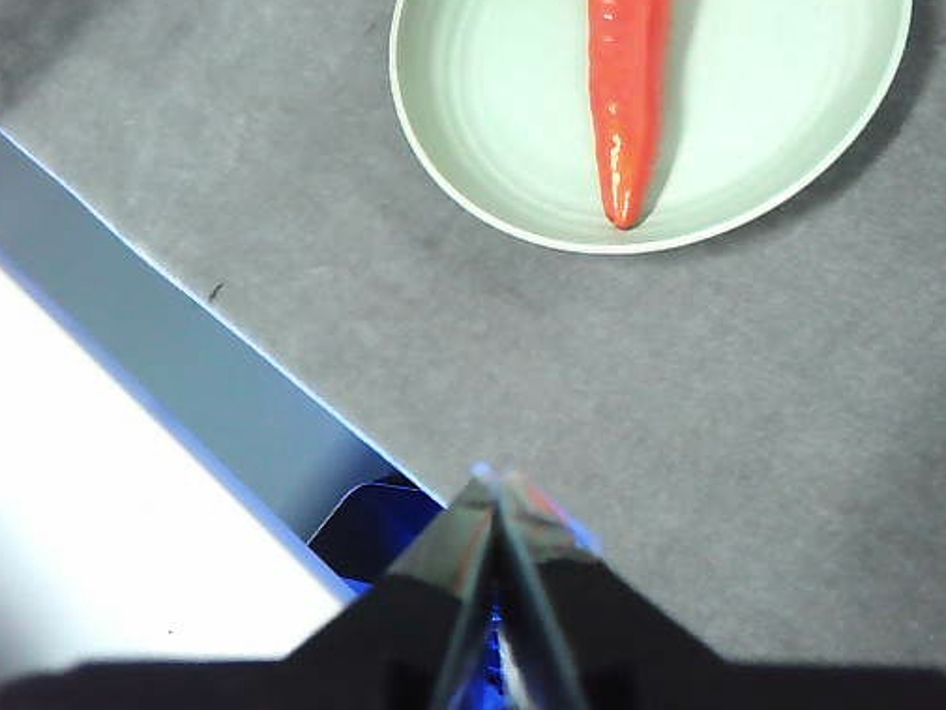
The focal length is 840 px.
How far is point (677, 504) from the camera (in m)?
0.297
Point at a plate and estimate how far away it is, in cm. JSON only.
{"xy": [783, 55], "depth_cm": 32.6}
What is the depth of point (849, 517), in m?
0.281
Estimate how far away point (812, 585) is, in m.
0.279
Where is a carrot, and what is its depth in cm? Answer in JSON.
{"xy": [628, 38], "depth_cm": 31.5}
